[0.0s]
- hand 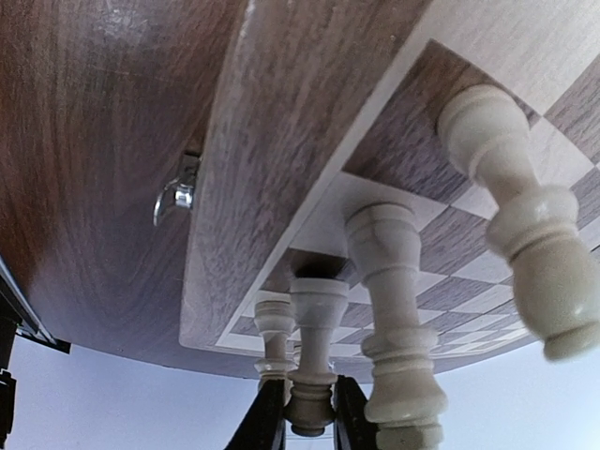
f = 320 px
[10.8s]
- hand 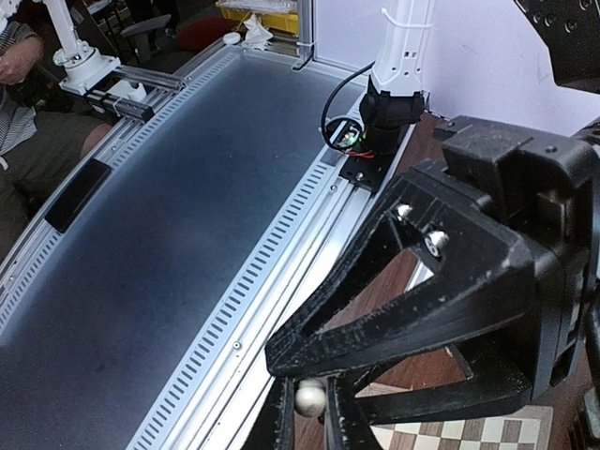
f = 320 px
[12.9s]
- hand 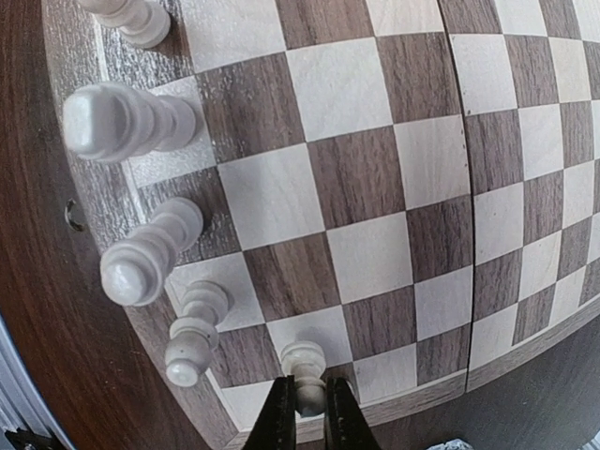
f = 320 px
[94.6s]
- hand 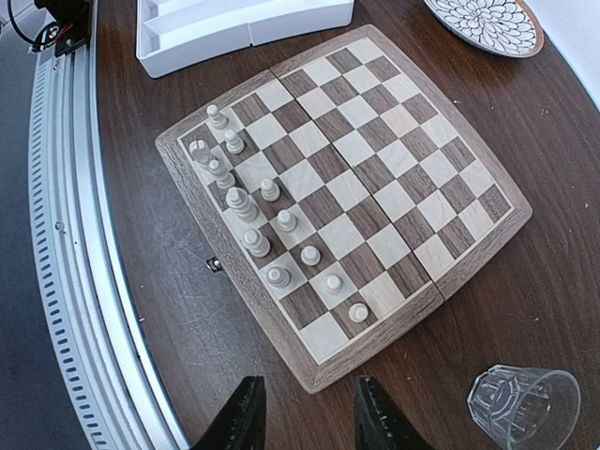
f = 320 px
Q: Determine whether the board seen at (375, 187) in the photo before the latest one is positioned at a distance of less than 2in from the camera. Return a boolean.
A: false
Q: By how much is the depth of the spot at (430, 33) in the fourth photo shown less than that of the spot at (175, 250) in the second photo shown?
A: 3.6in
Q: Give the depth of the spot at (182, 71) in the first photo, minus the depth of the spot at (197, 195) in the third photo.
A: -1.4in
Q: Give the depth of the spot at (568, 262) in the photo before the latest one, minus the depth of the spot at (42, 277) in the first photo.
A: -1.4in
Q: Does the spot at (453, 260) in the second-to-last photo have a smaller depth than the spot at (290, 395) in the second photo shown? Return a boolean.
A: false
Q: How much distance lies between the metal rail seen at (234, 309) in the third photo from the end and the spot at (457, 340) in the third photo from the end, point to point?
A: 14.6in
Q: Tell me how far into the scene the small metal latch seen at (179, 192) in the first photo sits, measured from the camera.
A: 3.2in
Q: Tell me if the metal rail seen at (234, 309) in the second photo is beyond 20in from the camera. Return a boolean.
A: false
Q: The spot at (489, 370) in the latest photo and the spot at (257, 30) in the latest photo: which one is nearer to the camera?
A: the spot at (489, 370) in the latest photo
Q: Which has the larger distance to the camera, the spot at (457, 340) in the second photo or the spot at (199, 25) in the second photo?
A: the spot at (199, 25) in the second photo
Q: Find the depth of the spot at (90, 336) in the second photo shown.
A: 14.9in
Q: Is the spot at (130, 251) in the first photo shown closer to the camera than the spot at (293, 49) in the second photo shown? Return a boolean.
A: true
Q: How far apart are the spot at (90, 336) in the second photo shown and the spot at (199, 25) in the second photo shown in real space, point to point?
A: 61.7in
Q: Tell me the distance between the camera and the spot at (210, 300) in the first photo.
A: 4.6in
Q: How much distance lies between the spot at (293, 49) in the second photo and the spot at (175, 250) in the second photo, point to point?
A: 22.4in
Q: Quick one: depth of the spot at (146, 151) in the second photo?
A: 21.9in
